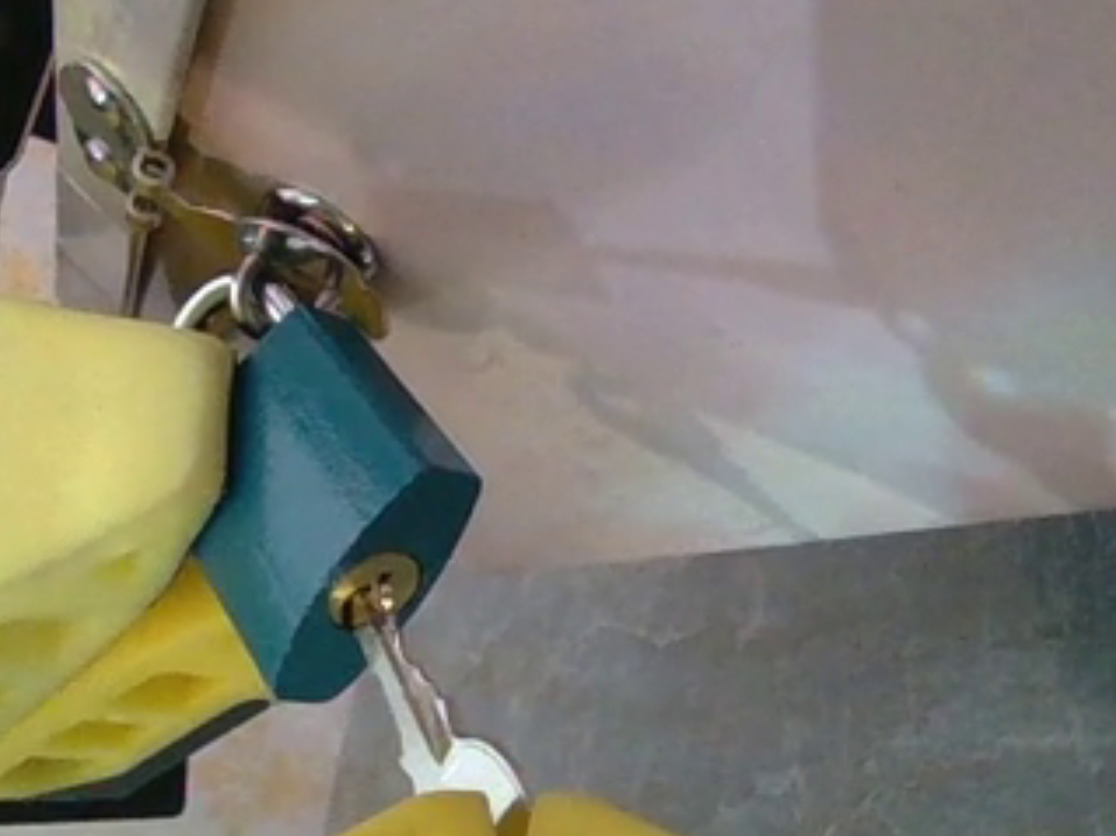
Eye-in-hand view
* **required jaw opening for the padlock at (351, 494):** 2 cm
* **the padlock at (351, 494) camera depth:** 11 cm
